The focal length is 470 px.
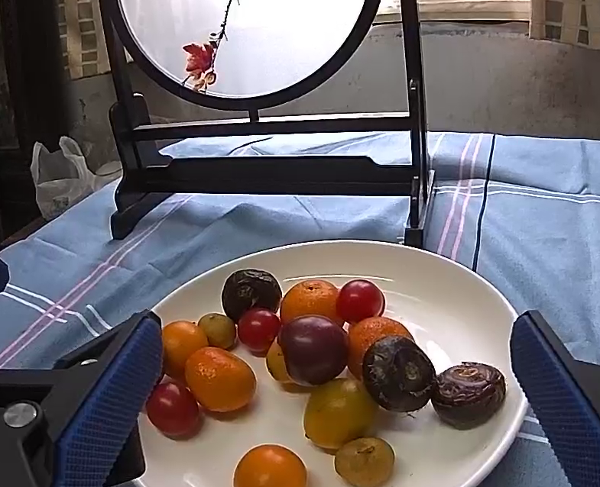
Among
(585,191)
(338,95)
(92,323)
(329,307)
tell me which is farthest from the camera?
(338,95)

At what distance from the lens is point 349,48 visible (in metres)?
0.412

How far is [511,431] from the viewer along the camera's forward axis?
195 mm

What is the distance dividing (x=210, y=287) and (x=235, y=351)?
0.201 ft

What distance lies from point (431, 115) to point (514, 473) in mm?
987

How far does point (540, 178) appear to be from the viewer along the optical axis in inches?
19.21

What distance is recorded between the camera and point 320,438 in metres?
0.231

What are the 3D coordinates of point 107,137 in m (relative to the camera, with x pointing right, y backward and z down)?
(-0.658, -1.473, -0.344)

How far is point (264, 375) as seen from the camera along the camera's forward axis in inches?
11.77

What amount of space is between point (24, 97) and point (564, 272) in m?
1.588

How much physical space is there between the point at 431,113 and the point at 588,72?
0.397 meters

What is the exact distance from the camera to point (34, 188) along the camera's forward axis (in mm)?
1451

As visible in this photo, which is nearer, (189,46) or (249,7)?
(249,7)

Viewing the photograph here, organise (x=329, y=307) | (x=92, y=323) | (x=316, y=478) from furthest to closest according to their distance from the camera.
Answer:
(x=92, y=323) > (x=329, y=307) > (x=316, y=478)

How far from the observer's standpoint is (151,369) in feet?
0.373

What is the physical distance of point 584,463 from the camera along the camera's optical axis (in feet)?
0.235

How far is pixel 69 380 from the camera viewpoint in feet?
0.292

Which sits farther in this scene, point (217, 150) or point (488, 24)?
point (488, 24)

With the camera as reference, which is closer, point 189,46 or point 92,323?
point 92,323

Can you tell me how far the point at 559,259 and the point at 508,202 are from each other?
115 mm

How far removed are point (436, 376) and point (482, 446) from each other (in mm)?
47

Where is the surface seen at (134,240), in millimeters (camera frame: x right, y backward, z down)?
(-182, -497, 0)

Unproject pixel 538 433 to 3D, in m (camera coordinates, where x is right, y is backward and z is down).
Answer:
(0.130, -0.225, 0.111)
